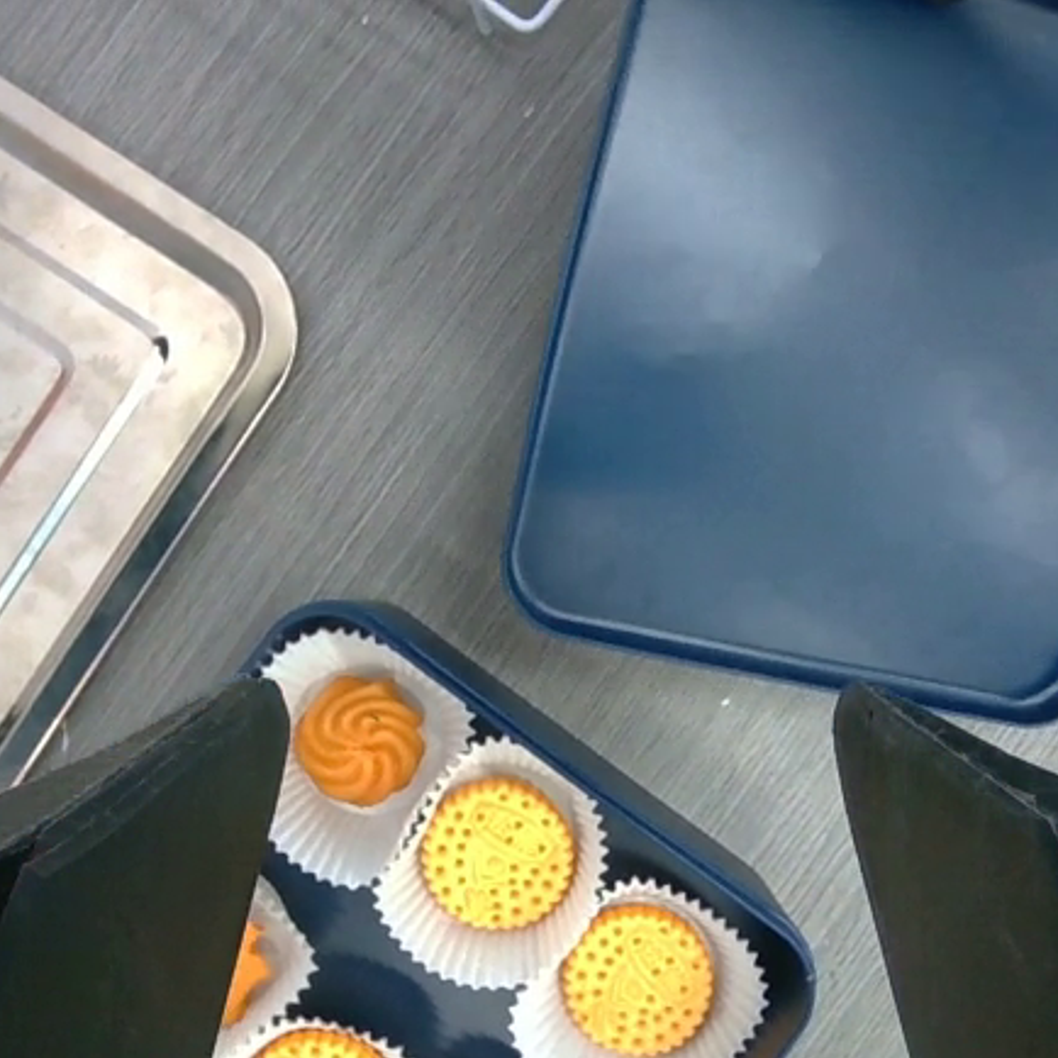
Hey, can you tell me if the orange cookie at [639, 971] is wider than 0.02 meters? yes
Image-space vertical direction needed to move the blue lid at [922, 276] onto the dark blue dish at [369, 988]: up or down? down
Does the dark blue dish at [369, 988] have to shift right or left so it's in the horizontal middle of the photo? right
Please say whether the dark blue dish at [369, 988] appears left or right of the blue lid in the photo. left
